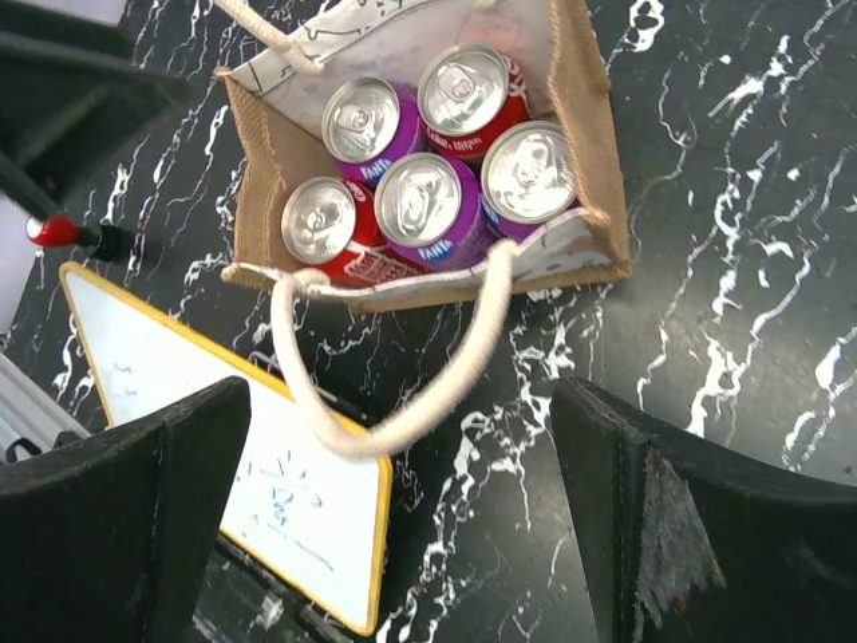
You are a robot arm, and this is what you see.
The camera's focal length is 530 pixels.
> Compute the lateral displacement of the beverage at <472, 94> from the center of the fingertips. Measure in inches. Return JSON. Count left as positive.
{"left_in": -1.4}
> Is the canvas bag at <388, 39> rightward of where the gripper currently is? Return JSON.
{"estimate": false}
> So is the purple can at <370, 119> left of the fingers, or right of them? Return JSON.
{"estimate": "left"}
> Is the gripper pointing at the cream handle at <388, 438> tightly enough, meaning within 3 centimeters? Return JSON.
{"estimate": false}
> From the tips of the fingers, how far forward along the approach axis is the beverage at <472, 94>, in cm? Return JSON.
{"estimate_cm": 20.1}
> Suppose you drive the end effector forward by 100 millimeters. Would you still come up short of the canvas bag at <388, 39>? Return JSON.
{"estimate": true}
